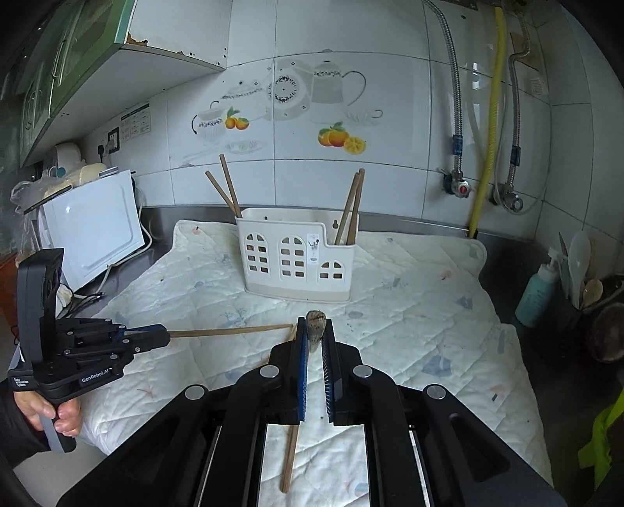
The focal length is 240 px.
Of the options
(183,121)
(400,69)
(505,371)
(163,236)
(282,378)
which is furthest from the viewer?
(163,236)

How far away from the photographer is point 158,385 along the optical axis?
0.239 m

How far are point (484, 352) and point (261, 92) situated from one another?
650mm

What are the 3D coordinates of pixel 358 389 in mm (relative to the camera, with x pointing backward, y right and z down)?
(-74, 17, 43)

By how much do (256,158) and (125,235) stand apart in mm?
439

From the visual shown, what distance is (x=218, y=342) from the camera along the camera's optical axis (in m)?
0.319

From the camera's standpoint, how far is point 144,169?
0.582 meters

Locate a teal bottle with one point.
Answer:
(538,289)

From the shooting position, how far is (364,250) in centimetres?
50.8

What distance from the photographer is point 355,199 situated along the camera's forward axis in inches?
11.23

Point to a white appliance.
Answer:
(94, 226)

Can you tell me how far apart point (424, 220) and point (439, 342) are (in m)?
0.274

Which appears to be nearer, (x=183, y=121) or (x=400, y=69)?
(x=400, y=69)

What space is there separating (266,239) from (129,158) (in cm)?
65.8

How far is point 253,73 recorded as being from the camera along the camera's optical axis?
1.318ft

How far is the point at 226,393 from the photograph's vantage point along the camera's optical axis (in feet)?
0.234

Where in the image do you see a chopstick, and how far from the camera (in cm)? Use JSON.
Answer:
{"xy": [315, 324], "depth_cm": 11.8}

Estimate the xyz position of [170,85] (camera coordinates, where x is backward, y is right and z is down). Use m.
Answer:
(-0.421, -0.376, -0.479)

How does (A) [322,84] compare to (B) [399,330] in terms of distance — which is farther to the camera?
(A) [322,84]

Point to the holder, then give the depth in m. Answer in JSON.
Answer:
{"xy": [296, 257], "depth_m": 0.376}

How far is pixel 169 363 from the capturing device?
27.4 cm
